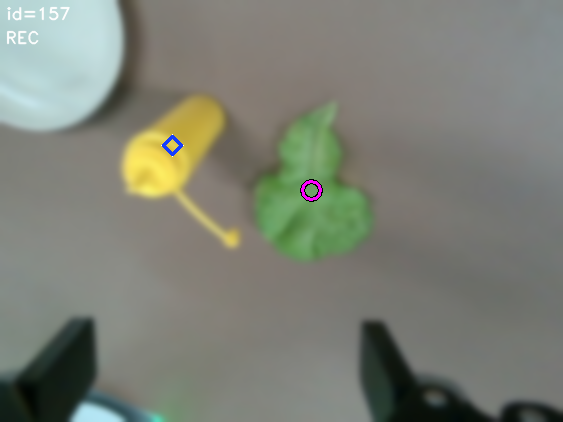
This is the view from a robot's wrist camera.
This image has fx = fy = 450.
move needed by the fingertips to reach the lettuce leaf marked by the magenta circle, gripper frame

Right by 61 mm / up by 3 mm / forward by 282 mm.

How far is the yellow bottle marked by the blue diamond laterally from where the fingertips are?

Left by 51 mm.

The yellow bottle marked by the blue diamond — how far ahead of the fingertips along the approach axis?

Approx. 160 mm.

